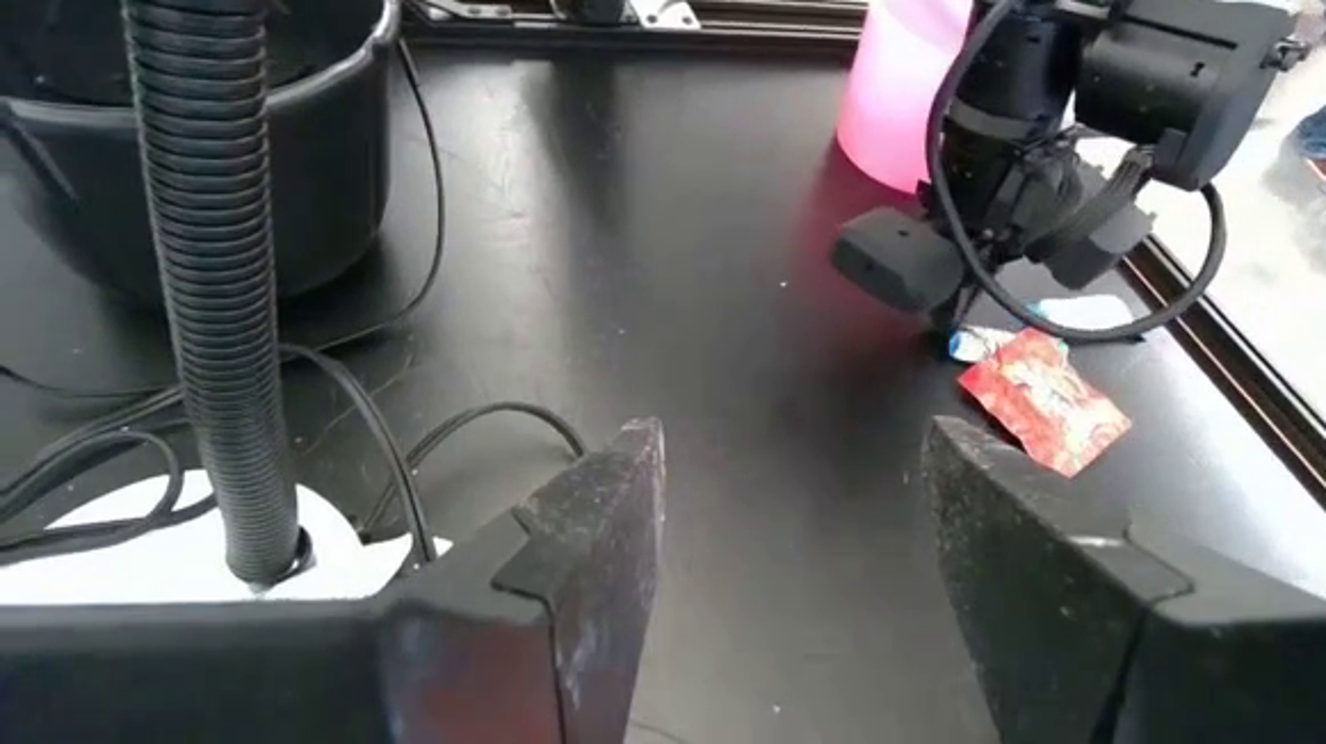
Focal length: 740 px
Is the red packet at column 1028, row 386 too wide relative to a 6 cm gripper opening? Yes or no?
Yes.

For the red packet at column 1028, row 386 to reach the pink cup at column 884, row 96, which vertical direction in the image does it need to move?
Up.

